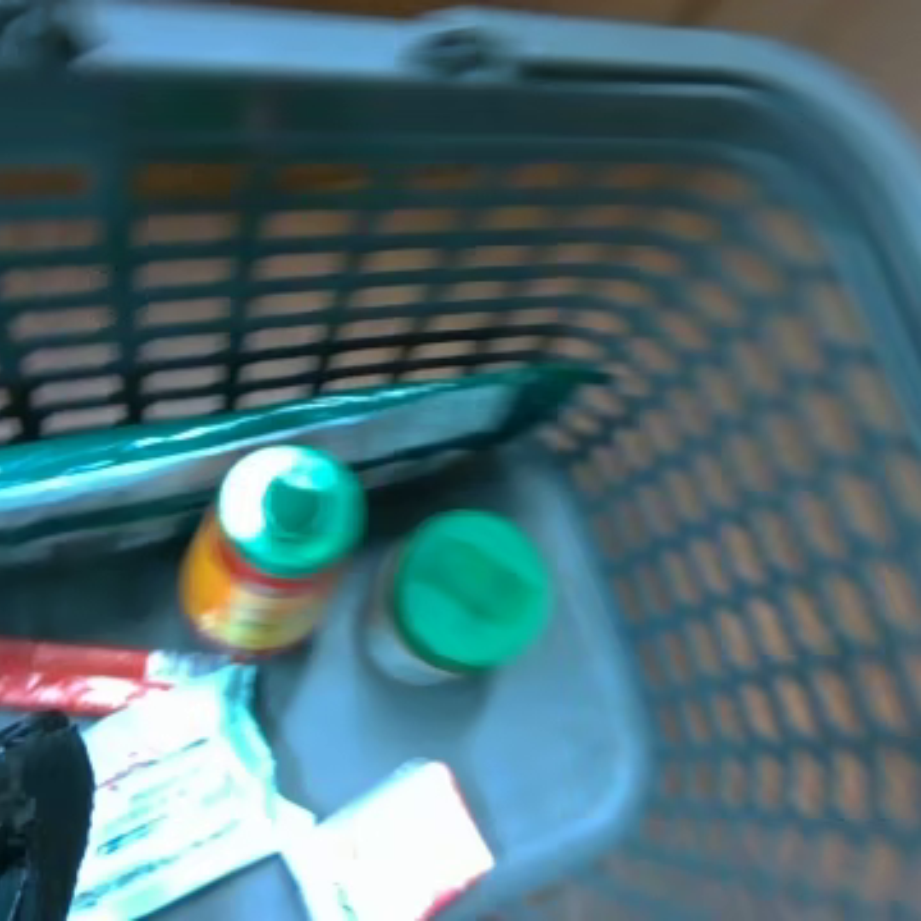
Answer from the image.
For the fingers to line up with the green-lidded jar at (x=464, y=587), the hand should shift 0.04 m to the left.
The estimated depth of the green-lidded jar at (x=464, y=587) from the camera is 0.34 m.
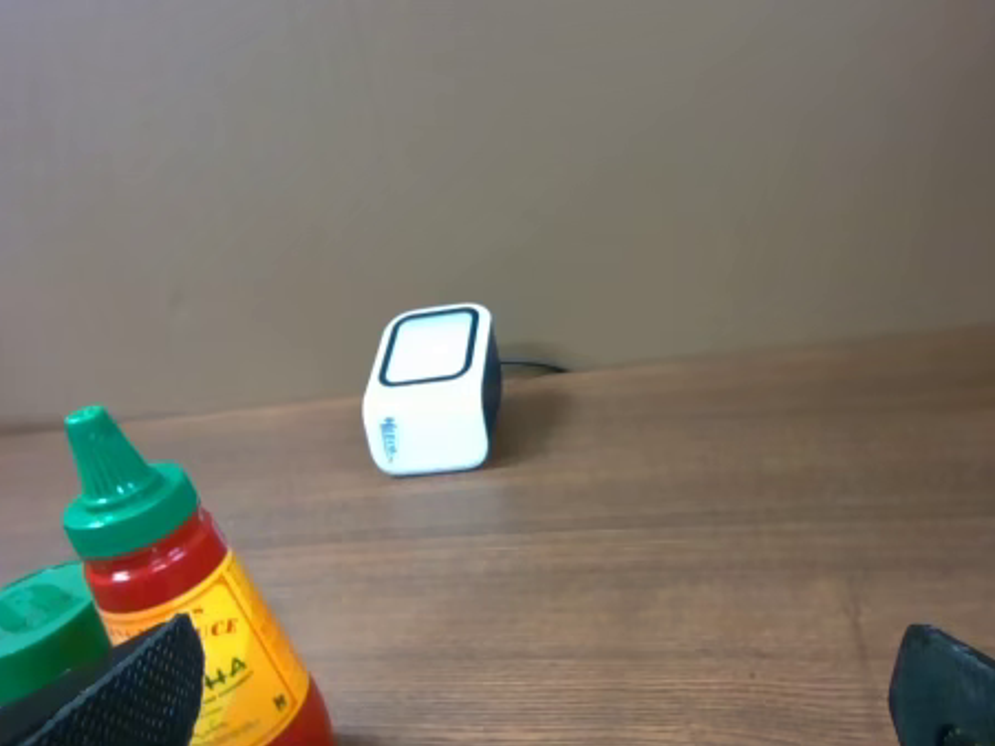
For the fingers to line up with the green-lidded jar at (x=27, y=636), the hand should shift 0.22 m to the left.
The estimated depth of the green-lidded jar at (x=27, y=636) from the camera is 0.29 m.
